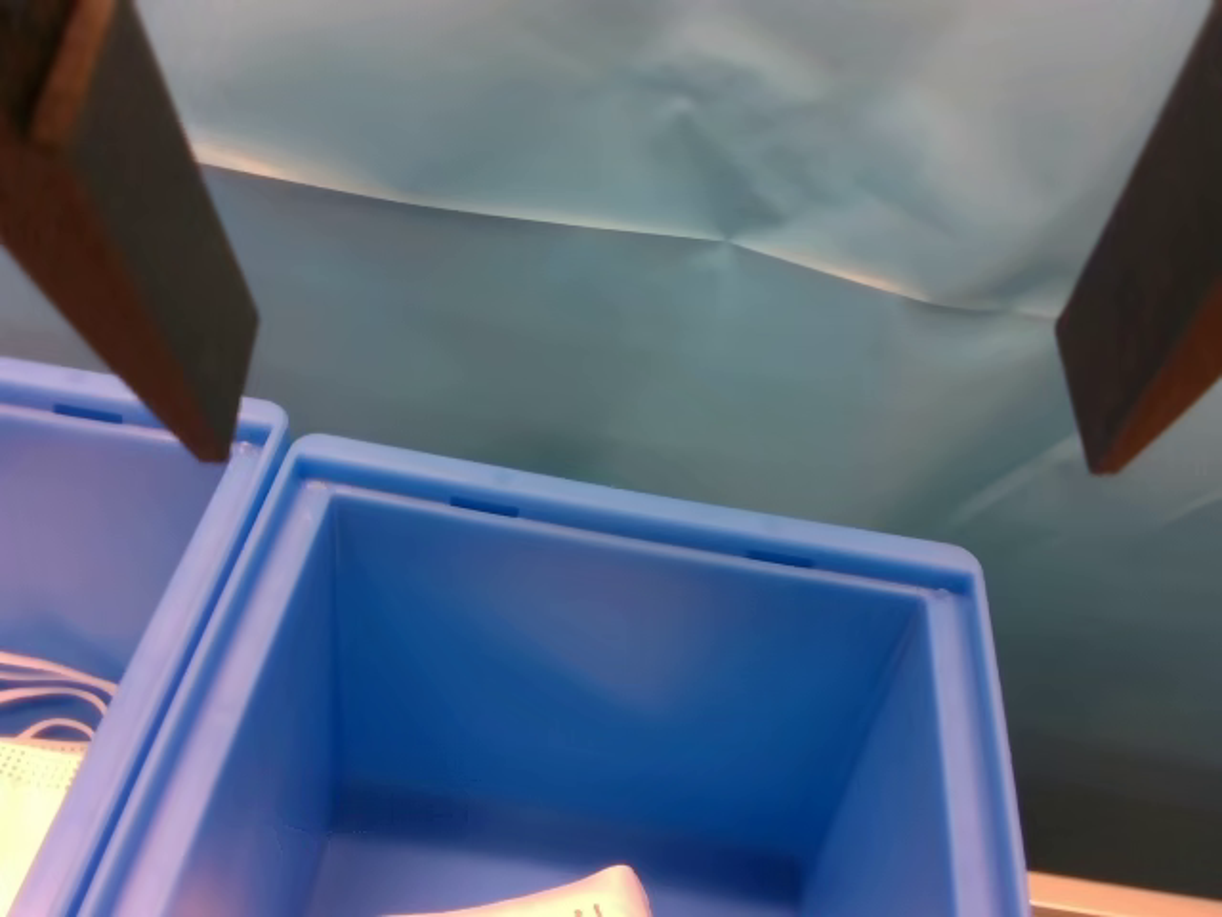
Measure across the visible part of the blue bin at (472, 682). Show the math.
Real span ≈ 15.7 cm
Edge pixels: (184, 676), (995, 676)
Span in pixels = 995 - 184 = 811 px
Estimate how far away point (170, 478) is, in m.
0.268
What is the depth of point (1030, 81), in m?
0.340
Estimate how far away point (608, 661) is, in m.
0.284
